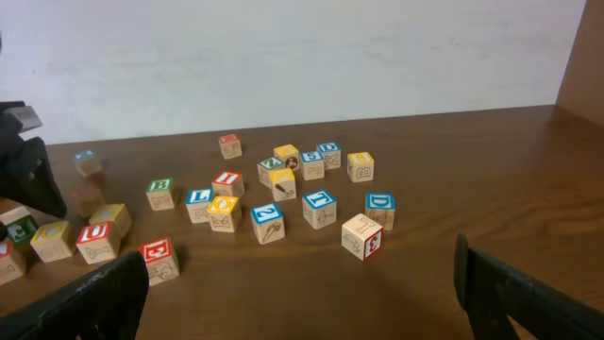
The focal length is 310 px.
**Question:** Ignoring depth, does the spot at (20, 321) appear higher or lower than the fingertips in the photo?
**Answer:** The spot at (20, 321) is lower in the photo.

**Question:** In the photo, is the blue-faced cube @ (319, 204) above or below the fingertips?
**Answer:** In the photo, the blue-faced cube @ (319, 204) is above the fingertips.

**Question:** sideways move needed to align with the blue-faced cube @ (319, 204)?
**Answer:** 2.1 centimeters right or so.

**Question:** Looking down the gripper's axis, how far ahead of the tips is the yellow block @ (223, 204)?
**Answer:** Looks like 23.1 centimeters.

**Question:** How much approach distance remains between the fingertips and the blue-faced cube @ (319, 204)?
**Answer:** 22.5 centimeters in the pointing direction.

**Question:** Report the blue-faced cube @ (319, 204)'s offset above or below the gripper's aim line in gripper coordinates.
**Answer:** It's 10.8 centimeters down.

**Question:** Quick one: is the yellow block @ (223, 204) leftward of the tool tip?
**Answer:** yes

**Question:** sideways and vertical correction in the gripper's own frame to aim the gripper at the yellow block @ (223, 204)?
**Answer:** Move 8.9 centimeters left and 11.2 centimeters down.

